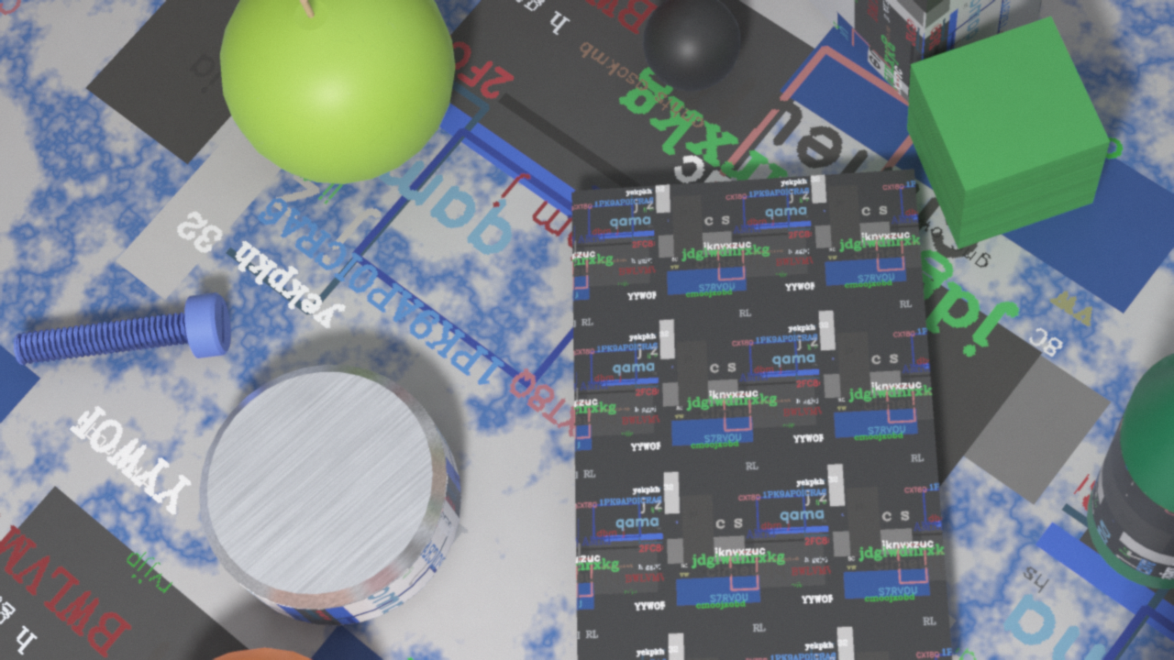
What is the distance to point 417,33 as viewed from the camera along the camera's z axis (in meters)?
0.688

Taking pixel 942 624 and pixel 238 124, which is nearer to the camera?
pixel 942 624

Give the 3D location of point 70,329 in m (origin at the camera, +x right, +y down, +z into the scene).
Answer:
(-0.186, 0.000, 0.718)

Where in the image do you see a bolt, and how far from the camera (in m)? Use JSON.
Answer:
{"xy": [135, 335], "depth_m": 0.713}

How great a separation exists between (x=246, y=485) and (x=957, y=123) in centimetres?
26.7

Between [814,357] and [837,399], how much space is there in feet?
0.055

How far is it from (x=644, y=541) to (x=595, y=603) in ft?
0.086

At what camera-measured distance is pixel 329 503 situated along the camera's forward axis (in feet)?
2.170

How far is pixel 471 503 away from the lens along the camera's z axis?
0.692m

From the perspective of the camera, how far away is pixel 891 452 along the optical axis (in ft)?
2.178

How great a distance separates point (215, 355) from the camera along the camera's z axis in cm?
71.2

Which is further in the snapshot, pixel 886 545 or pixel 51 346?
pixel 51 346

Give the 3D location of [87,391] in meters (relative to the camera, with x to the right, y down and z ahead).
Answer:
(-0.182, 0.023, 0.725)

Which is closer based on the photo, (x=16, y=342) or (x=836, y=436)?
(x=836, y=436)

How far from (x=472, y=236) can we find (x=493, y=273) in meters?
0.017

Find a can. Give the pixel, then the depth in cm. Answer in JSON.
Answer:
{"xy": [330, 495], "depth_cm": 66.2}

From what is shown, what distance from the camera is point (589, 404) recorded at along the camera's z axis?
0.683 meters

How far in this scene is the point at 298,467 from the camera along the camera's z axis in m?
0.667

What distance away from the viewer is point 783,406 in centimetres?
67.4
